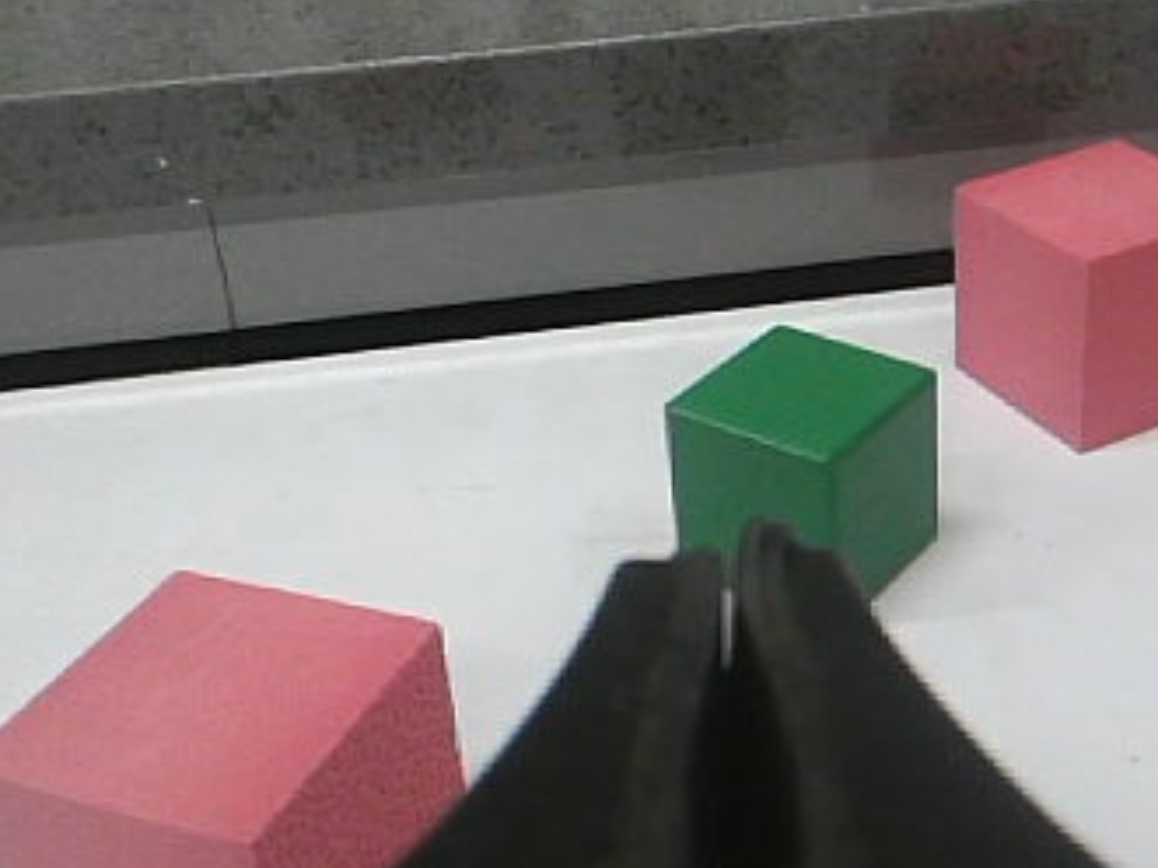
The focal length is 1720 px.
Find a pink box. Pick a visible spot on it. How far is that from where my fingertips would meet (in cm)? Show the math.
Where the fingertips would meet: pixel (716, 766), depth ≈ 11.6 cm
Pink box: pixel (1107, 260), depth ≈ 44.4 cm
Forward = object depth - fingertip depth = 44.4 - 11.6 = 32.8 cm
Right of the fingertips ≈ 10.0 cm
Down from the fingertips ≈ -3.7 cm
Distance = √(forward² + right² + down²) = √(32.8² + 10.0² + (-3.7)²) = 34.5 cm
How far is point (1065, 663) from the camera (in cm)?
39.3
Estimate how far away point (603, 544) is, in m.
0.45
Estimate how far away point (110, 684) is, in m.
0.32
